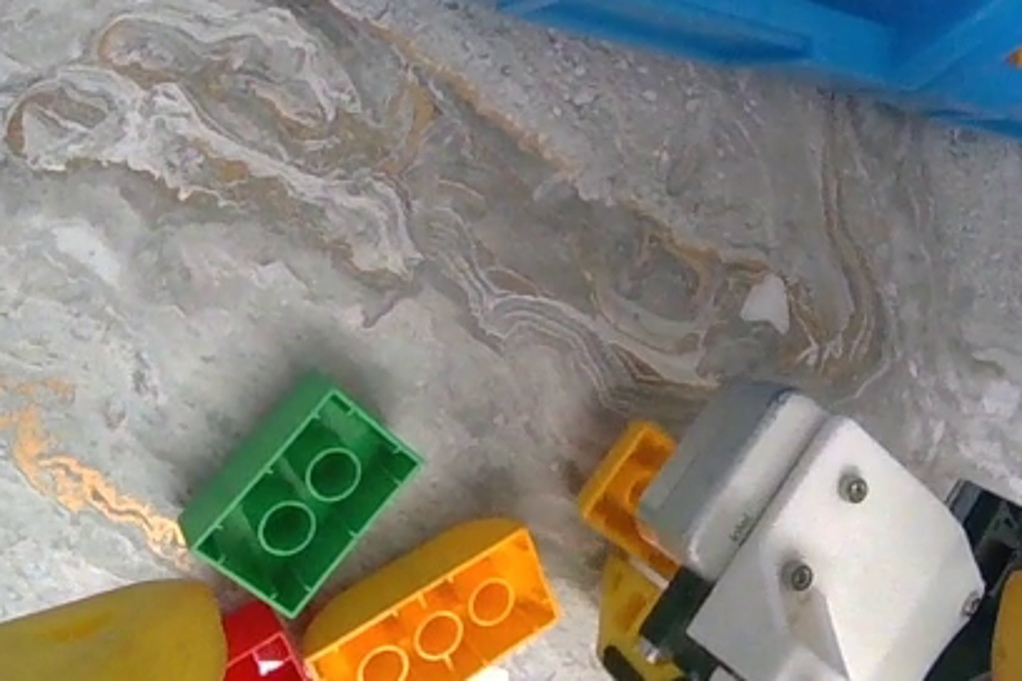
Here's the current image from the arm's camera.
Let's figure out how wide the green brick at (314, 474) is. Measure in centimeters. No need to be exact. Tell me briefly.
That'd be about 5 centimetres.
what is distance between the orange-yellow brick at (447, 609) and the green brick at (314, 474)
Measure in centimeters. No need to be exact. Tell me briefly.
About 5 centimetres apart.
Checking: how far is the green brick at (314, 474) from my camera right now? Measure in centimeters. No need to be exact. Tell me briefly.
The camera is 24 centimetres from the green brick at (314, 474).
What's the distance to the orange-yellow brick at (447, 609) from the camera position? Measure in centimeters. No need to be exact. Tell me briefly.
About 26 centimetres.
